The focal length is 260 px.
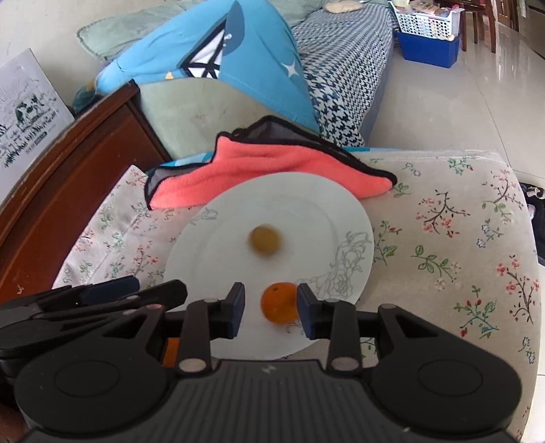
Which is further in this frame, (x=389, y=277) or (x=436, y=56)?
(x=436, y=56)

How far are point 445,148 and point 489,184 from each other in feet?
2.122

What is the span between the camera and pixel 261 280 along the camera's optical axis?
22.4 cm

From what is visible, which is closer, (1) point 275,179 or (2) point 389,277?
(2) point 389,277

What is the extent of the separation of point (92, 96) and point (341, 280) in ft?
2.060

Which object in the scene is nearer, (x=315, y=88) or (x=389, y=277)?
(x=389, y=277)

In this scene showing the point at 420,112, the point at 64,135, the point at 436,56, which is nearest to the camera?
the point at 64,135

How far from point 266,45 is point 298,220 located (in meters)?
0.217

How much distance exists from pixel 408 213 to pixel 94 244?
1.418 feet

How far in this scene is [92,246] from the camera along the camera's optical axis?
34.0cm

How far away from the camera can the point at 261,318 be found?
0.647 feet

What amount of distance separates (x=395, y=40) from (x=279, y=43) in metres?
1.583

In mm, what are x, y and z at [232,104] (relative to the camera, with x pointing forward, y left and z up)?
(345, 57, 169)

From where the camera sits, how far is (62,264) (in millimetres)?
317

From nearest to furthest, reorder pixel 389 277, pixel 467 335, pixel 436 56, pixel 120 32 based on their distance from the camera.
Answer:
pixel 467 335, pixel 389 277, pixel 120 32, pixel 436 56

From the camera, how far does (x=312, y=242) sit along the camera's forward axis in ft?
0.762

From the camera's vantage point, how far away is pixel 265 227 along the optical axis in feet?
0.852

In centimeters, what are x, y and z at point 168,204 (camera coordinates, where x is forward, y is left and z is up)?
(35.0, 14.8, 2.6)

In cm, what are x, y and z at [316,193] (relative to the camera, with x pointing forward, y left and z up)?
(26.3, -4.5, 2.9)

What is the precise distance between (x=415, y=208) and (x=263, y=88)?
0.233 meters

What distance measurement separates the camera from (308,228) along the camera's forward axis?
24.4cm

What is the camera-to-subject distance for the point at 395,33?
1.146m

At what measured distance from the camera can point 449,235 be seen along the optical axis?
7.61 inches
